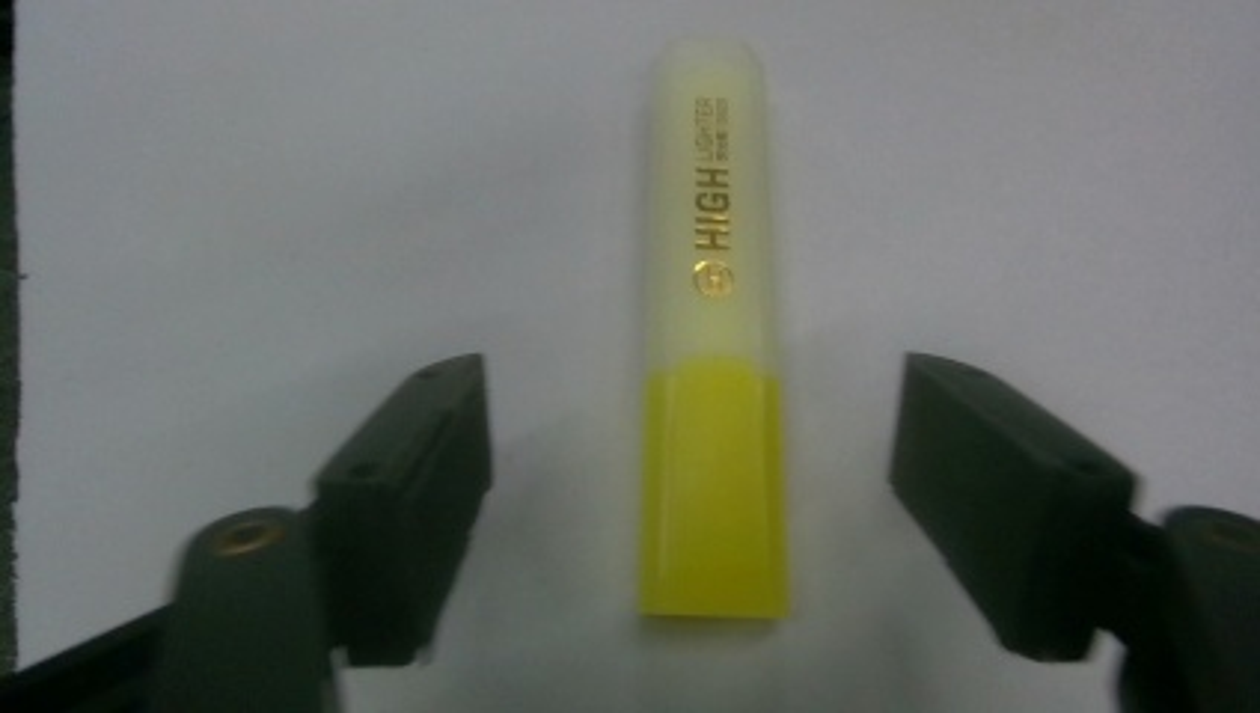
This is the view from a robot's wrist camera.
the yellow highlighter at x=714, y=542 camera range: 111 millimetres.
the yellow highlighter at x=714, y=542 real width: 24 millimetres.
